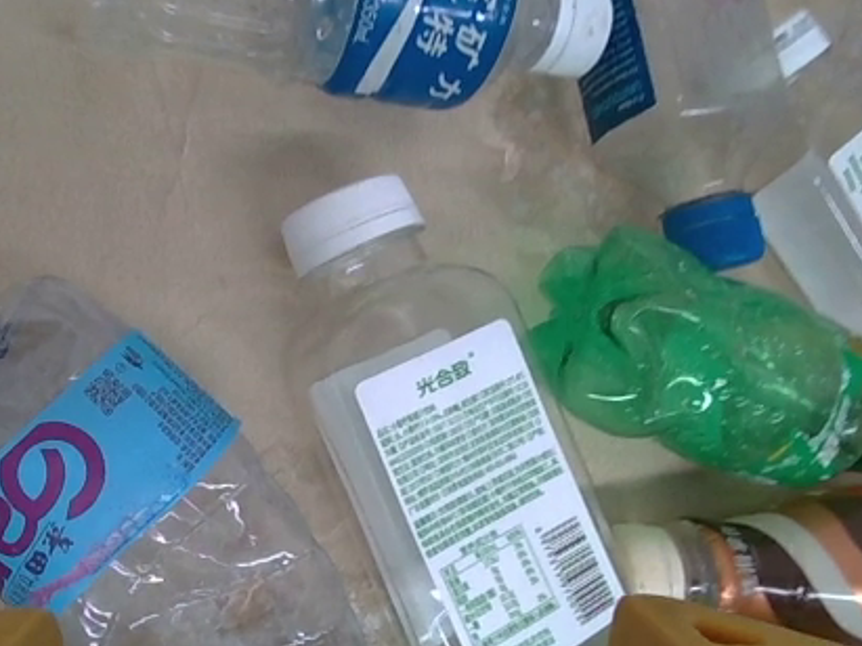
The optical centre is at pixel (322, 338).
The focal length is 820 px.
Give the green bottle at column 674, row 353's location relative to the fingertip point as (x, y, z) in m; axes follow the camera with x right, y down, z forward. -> (0.099, -0.030, 0.137)
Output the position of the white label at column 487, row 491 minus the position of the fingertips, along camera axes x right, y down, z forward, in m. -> (0.045, 0.008, 0.134)
